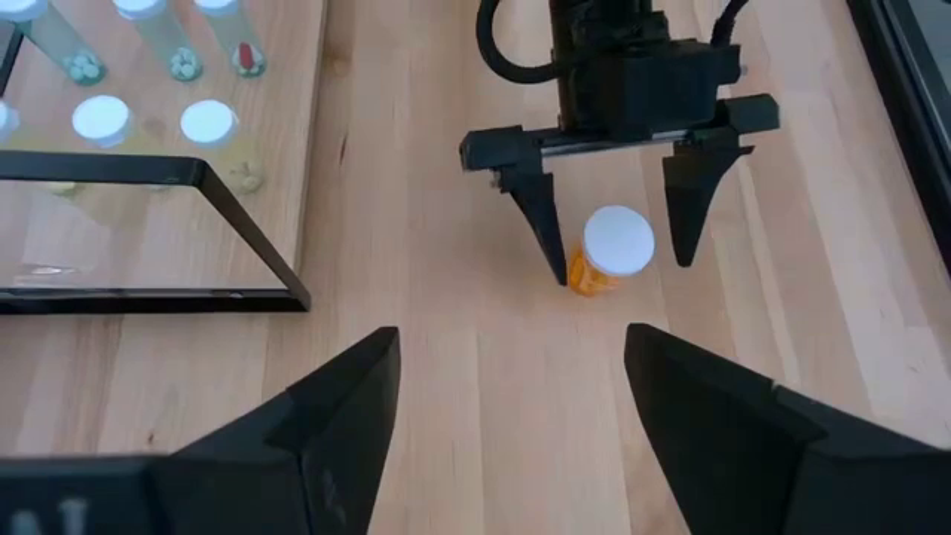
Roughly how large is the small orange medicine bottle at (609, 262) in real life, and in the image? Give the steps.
Actual size ~ 6.4 cm
Opposite edges: (596, 293), (632, 209)
Size in pixels = sqrt((632 - 596)**2 + (293 - 209)**2) = 91 px
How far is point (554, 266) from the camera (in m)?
0.298
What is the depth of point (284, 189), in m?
0.312
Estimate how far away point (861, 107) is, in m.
0.436
